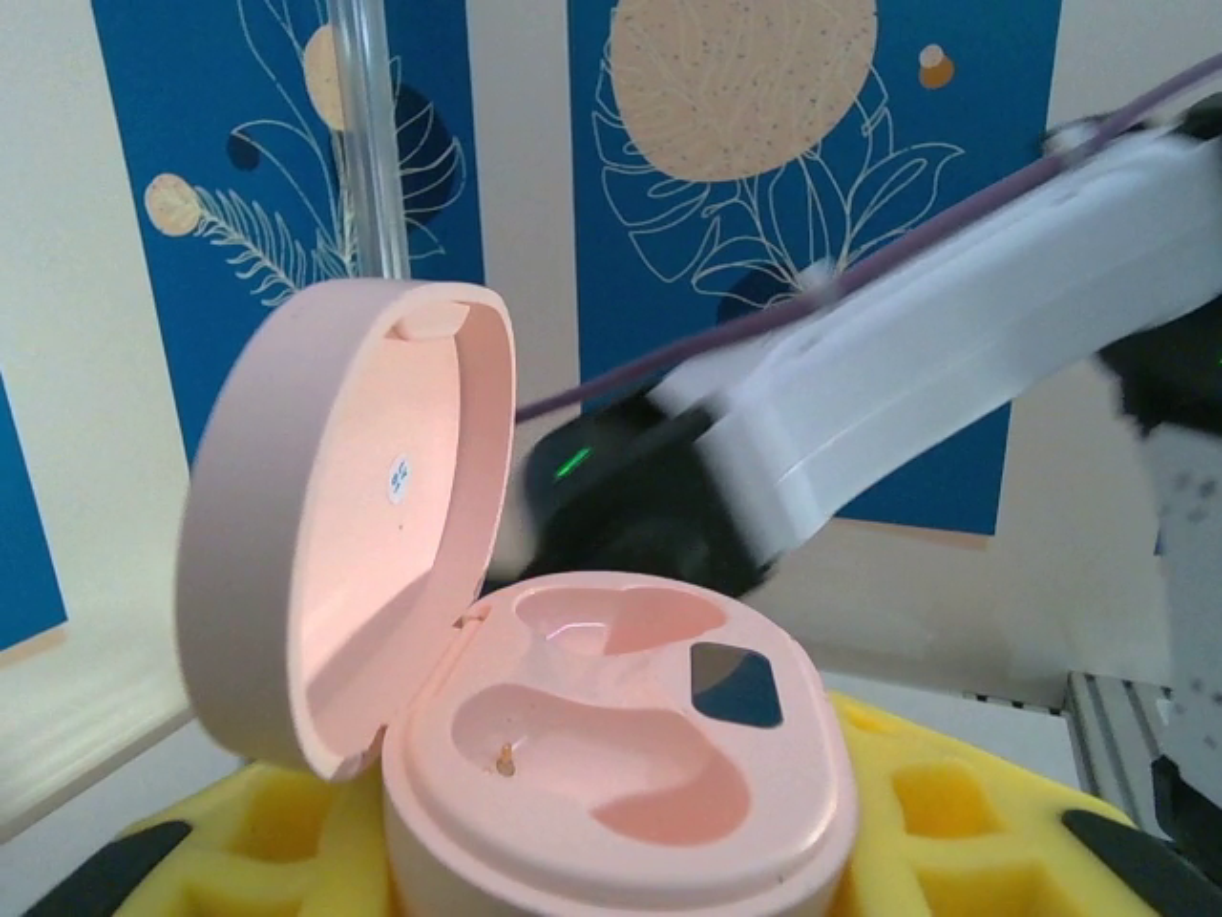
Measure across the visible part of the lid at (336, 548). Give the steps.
Physical span ≈ 3.8 cm
Opposite edges: (299, 764), (382, 282)
Span in pixels = sqrt((382 - 299)^2 + (764 - 282)^2) = 489 px
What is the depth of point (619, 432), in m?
0.228
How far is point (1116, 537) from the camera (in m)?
0.646
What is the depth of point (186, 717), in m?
0.664
